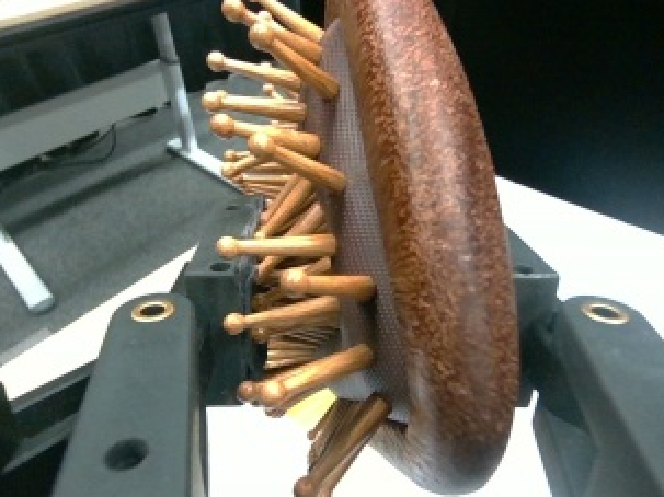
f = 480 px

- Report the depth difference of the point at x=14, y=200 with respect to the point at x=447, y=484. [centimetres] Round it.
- About 160 centimeters
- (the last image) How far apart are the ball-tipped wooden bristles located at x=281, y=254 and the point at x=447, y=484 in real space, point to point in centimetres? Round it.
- About 5 centimeters
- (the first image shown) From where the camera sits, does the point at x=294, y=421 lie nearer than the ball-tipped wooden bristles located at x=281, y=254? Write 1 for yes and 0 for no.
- 0
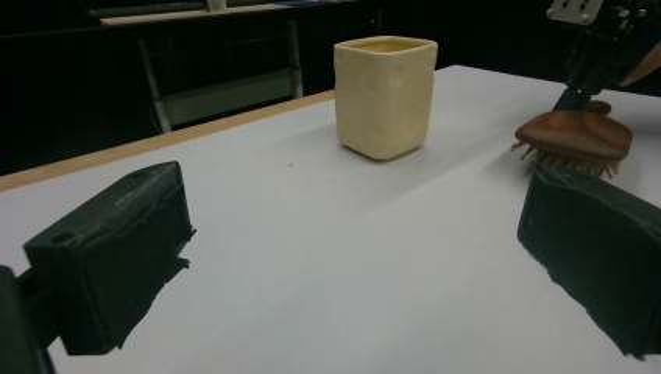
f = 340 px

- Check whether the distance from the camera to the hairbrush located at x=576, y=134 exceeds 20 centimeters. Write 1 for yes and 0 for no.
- 1
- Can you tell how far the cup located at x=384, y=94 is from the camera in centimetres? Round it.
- About 31 centimeters
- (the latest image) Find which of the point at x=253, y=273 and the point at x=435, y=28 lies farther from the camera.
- The point at x=435, y=28
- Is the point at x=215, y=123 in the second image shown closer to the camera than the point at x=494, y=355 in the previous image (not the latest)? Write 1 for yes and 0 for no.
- 0
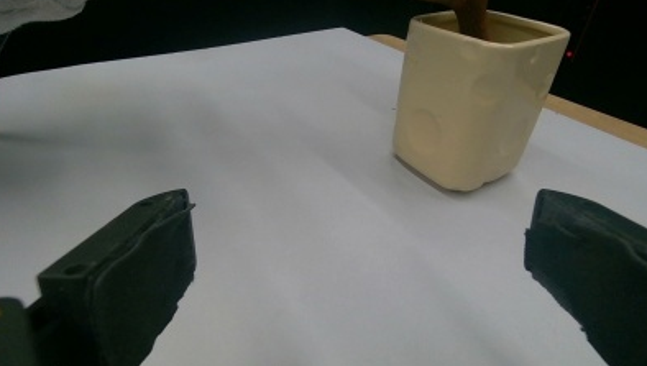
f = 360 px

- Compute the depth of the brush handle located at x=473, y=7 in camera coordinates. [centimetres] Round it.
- About 23 centimeters
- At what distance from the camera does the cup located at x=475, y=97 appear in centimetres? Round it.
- About 21 centimeters
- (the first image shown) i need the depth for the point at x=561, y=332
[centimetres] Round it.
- About 8 centimeters
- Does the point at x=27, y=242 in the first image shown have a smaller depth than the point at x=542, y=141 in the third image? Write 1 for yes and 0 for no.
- 0
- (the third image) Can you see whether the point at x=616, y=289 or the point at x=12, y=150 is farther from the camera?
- The point at x=12, y=150
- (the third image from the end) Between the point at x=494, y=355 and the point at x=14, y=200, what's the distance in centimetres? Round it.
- About 199 centimeters
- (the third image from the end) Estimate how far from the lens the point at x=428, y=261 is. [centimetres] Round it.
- About 6 centimeters
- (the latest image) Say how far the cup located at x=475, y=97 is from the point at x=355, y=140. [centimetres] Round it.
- About 13 centimeters
